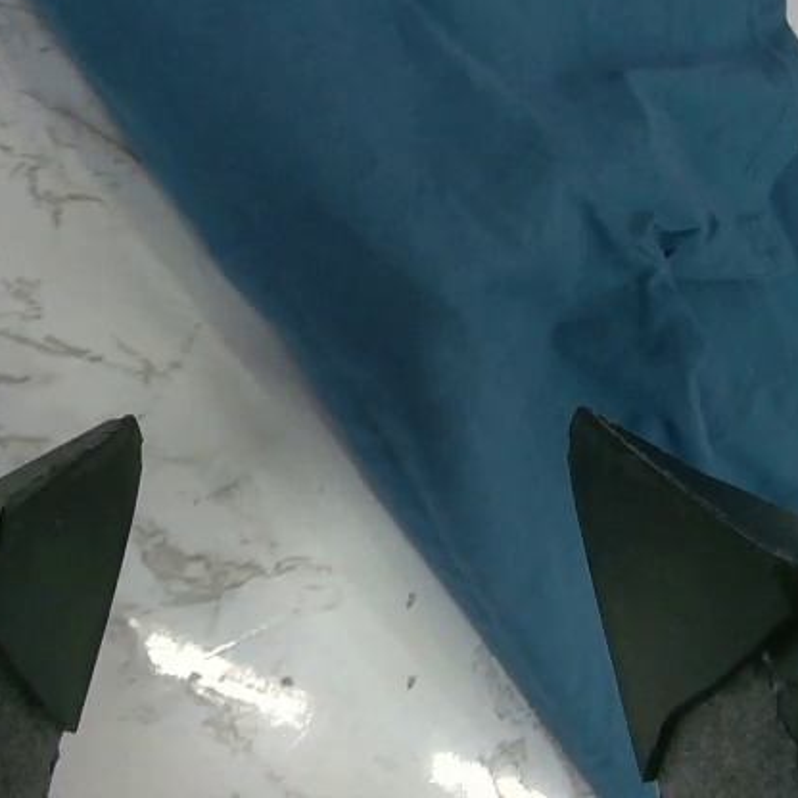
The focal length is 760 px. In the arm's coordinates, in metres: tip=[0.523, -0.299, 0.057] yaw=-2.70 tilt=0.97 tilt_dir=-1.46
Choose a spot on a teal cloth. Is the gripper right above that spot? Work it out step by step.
Teal cloth: pixel (482, 125)
Where the gripper would land: (281, 418)
Gap right in the image ≈ 0.043 m
Gap up in the image ≈ 0.070 m
Image right, in the arm's axes = (cos(yaw), sin(yaw)) = (cos(-2.70), sin(-2.70)) = (-0.904, -0.427)
Image up, in the arm's axes = (-sin(yaw), cos(yaw)) = (0.427, -0.904)
Move = gap right × image right + gap up × image up = 0.043 × (-0.904, -0.427) + 0.070 × (0.427, -0.904) = (-0.009, -0.082) m
New position = tip + move = (0.523, -0.299) + (-0.009, -0.082) = (0.514, -0.381) m
Distance to move = √((-0.009)² + (-0.082)²) = 0.082 m
Lined up (within 0.02 m)? 0.082 ≥ 0.02, so no
